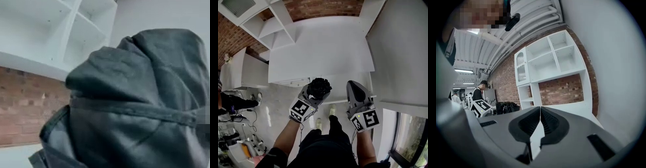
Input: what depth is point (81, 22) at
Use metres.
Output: It's 0.664 meters away.
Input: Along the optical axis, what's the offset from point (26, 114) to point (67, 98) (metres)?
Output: Point (67, 98) sits 0.239 meters further back.
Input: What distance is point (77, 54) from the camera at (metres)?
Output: It's roughly 0.893 meters from the lens.
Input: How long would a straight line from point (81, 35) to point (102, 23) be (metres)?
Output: Estimated: 0.189 meters.
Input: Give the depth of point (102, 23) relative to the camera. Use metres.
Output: 0.862 meters or so.
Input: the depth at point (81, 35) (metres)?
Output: About 0.800 meters from the camera.
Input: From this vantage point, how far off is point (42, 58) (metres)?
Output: I'd estimate 0.477 meters.
